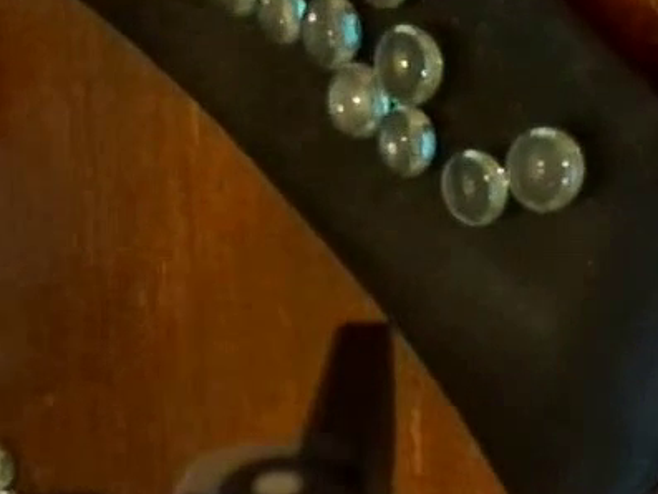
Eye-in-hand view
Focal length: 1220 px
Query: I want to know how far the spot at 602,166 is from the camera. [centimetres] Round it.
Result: 27 cm
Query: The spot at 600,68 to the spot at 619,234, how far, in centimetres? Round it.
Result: 4 cm
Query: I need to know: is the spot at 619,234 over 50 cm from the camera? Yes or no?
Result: no
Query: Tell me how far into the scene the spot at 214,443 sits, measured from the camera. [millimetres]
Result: 423 mm
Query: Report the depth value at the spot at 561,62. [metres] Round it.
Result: 0.27 m
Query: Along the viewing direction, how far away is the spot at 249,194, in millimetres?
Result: 388 mm
